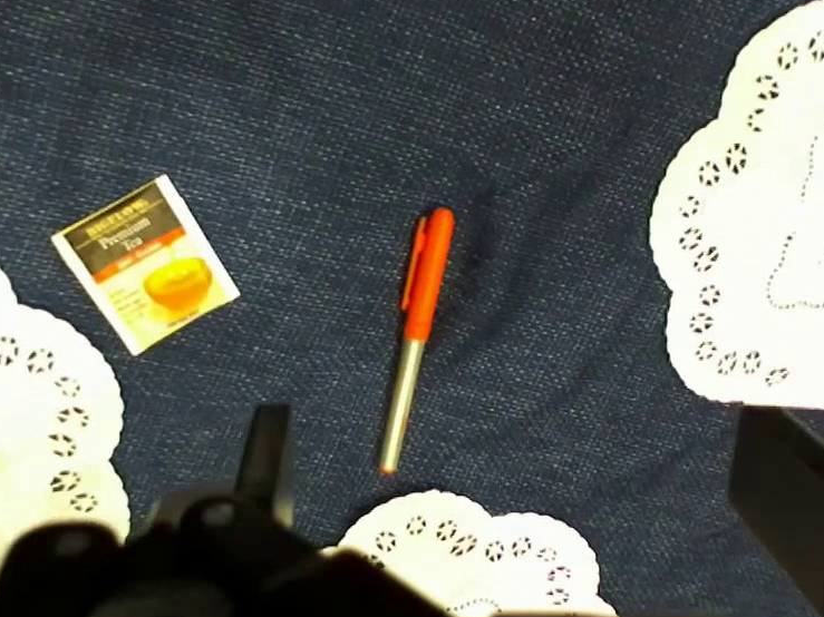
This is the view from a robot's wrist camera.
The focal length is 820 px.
The scene depth at the tea packet at 146,265 is 14.2 in.
Measured across, the tea packet at 146,265 comes to 2.2 in.
